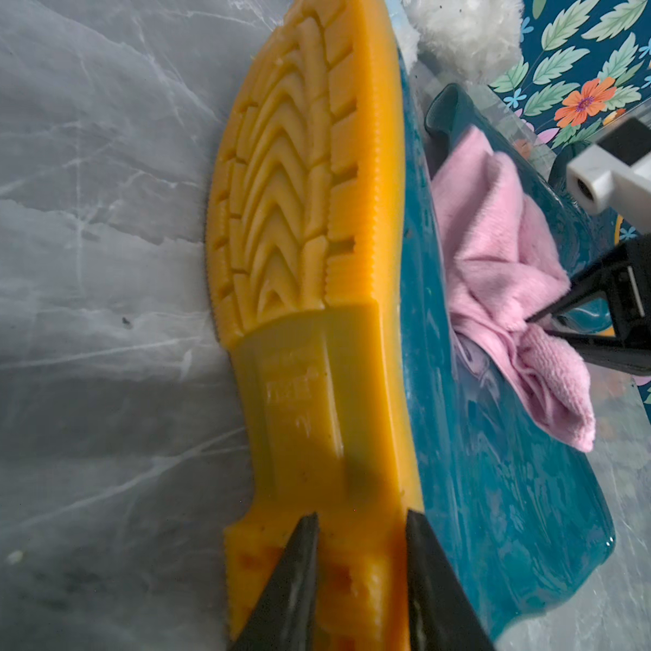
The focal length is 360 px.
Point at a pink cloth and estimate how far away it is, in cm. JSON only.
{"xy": [504, 274], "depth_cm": 20.1}
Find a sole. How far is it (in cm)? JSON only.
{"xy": [309, 172], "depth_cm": 9.9}
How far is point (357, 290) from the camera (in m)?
0.085
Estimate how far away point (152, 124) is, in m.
0.124
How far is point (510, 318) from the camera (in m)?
0.199
